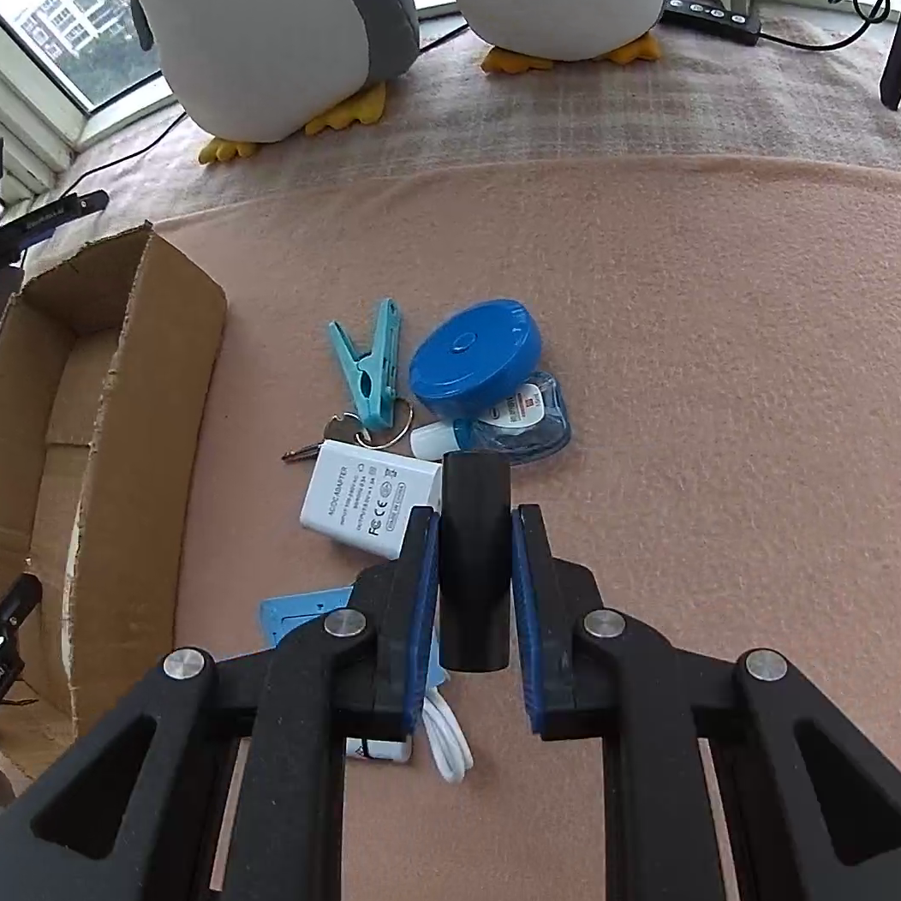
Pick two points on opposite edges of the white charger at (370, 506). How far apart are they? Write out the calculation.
Real size ≈ 3.4 cm
Opposite edges: (359, 548), (386, 451)
Apparent size = sqrt((386 - 359)^2 + (548 - 451)^2) = 101 px
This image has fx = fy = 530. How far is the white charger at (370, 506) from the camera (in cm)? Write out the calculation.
Distance = focal length * real size / apparent size = 530 * 3.4 / 101 = 17.8 cm
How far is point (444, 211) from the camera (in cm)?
23.8
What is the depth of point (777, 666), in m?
0.063
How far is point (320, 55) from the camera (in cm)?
25.1
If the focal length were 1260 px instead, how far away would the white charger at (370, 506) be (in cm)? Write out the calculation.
Distance = focal length * real size / apparent size = 1260 * 3.4 / 101 = 42.4 cm
